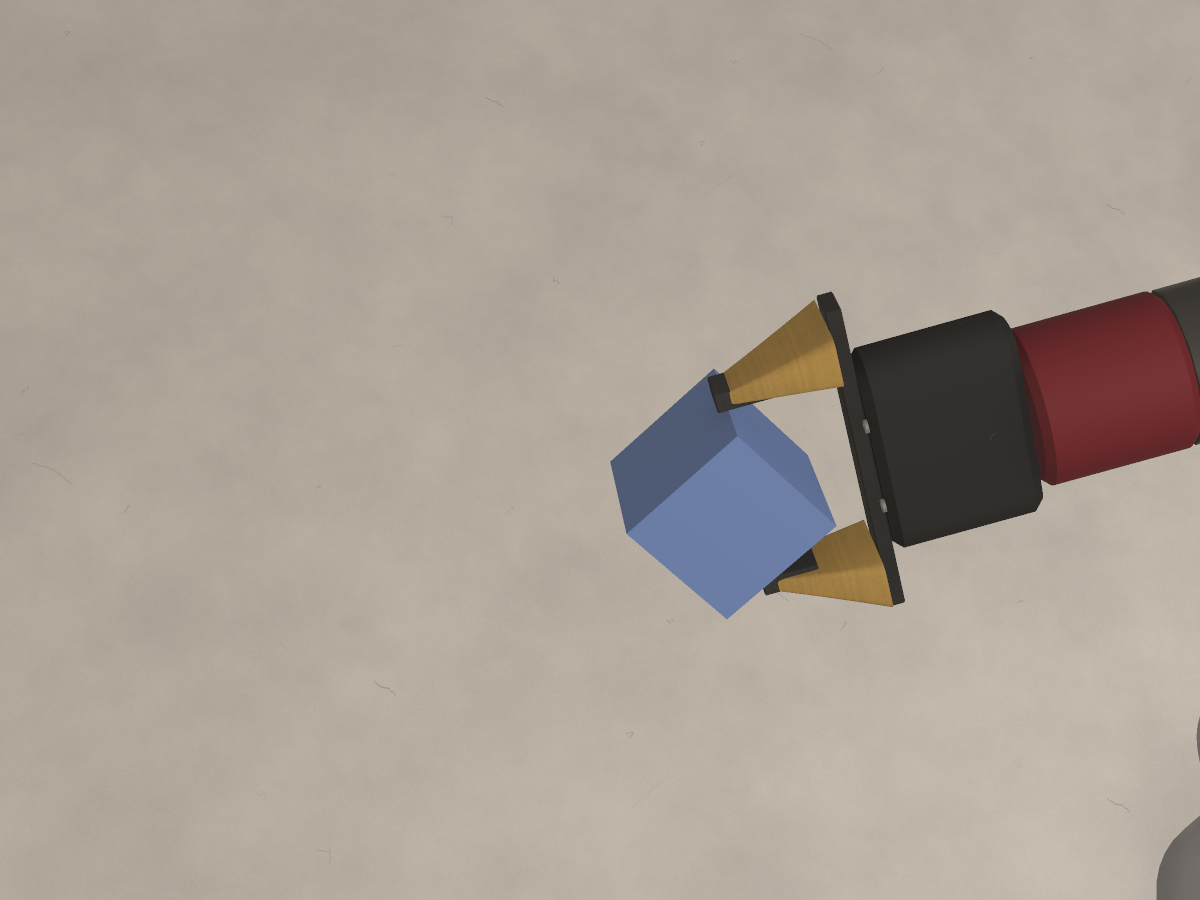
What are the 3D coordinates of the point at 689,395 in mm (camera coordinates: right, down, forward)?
(33, -20, 755)

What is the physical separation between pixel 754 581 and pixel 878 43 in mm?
411

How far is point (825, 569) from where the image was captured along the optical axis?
758mm

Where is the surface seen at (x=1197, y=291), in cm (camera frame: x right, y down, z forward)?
(21.2, -5.6, 72.8)

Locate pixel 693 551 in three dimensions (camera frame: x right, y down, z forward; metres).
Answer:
(0.033, 0.036, 0.728)

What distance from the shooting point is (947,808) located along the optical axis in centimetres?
85.2

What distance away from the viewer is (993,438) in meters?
0.733

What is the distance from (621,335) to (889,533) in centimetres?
22.7

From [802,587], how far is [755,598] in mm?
129

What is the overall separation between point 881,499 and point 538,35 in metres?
0.381

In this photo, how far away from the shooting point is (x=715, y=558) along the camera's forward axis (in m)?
0.730

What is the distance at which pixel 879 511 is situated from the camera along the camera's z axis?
29.56 inches

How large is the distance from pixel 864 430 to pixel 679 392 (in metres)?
0.211

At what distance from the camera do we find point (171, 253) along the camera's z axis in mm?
936

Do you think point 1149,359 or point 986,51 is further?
point 986,51

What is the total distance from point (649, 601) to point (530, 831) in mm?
115

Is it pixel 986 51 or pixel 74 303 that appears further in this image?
pixel 986 51

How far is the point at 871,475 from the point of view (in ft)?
2.438

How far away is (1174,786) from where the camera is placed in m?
0.869

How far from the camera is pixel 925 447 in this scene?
73.2cm

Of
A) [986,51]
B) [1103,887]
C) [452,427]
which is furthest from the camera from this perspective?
[986,51]

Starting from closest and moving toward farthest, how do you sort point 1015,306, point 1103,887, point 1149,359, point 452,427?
point 1149,359 < point 1103,887 < point 452,427 < point 1015,306

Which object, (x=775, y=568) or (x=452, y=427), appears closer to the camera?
(x=775, y=568)
